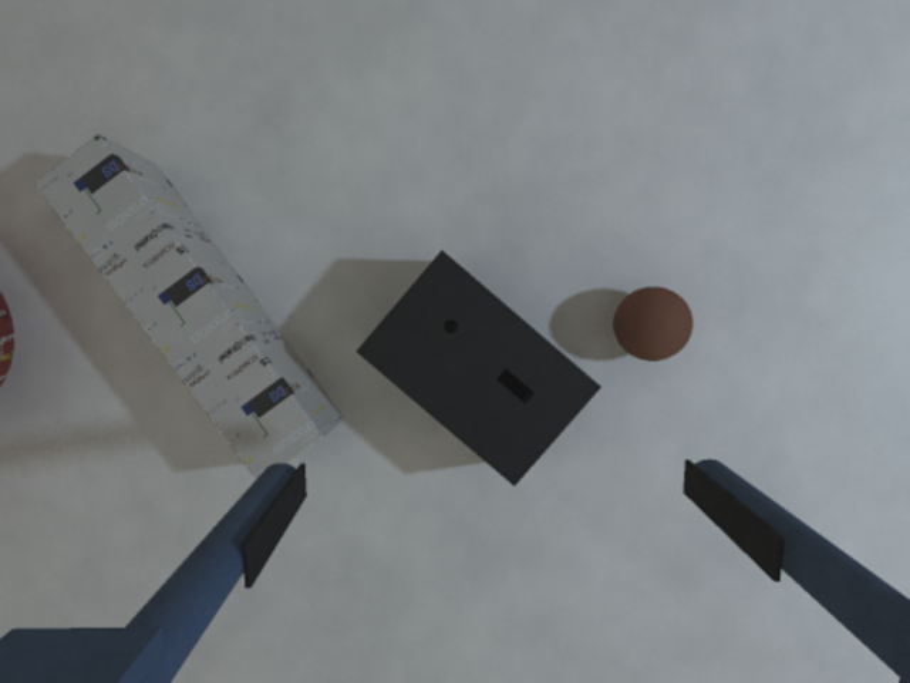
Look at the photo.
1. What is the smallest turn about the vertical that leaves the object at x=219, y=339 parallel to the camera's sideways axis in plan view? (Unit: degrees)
54°
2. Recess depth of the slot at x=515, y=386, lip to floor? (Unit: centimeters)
1.4 cm
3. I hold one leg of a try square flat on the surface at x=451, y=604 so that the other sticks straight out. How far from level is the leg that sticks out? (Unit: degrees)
90°
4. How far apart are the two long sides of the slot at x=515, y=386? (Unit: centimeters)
0.7 cm
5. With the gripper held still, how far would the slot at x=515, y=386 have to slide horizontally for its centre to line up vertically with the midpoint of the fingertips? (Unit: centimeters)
1.9 cm
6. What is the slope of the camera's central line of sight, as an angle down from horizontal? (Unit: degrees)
87°
